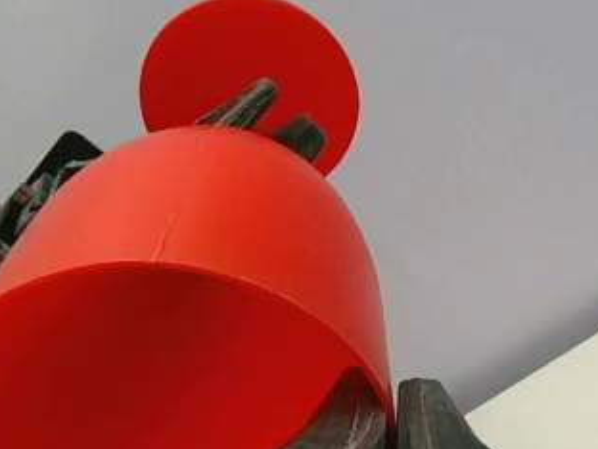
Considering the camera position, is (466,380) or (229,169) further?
(466,380)

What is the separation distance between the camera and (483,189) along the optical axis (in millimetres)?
734

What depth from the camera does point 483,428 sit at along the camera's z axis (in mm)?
729

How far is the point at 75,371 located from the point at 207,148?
0.157 feet

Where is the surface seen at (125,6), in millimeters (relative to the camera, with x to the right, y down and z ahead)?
(-125, -159, 596)

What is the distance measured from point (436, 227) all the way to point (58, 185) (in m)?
0.495

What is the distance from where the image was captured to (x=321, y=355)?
0.144m

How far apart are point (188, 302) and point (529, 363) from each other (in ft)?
2.424

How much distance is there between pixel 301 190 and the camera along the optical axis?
5.80 inches

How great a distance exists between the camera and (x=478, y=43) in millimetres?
688

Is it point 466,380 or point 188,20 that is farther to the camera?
point 466,380

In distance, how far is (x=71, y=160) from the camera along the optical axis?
0.335 metres

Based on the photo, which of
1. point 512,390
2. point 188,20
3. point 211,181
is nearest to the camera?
point 211,181

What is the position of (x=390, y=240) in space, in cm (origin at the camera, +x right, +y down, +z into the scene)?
(8.8, 1.6, 71.9)

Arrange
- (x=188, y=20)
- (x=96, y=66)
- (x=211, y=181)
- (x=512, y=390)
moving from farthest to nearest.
1. (x=512, y=390)
2. (x=96, y=66)
3. (x=188, y=20)
4. (x=211, y=181)

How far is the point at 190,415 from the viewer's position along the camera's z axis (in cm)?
14.7

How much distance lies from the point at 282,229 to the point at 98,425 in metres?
0.052

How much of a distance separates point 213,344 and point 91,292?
0.079 feet

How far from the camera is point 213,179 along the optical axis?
0.136 m

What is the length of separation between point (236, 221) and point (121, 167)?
0.098ft

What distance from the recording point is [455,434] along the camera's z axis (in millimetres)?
105

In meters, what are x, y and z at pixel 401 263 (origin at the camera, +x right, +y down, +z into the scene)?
(0.101, 0.039, 0.731)
